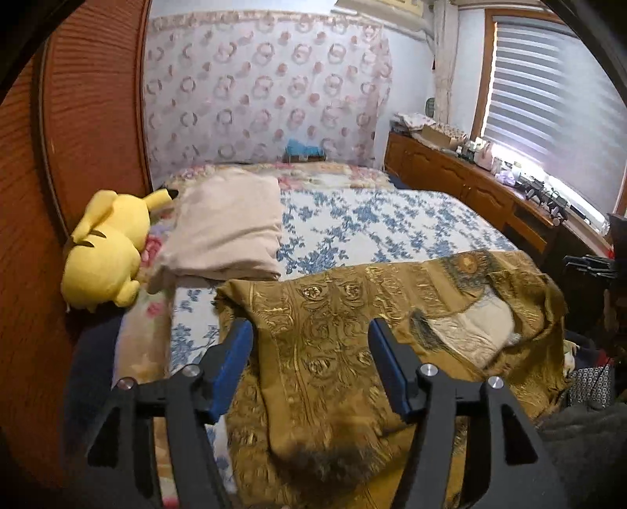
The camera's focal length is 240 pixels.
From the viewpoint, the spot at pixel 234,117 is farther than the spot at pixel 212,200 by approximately 1.37 m.
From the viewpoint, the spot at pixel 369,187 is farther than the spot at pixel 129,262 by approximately 0.82 m.
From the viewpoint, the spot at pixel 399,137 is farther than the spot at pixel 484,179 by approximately 0.81 m.
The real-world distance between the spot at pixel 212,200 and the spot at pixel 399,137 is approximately 2.26 m.
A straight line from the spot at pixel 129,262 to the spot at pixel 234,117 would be 1.74 m long.
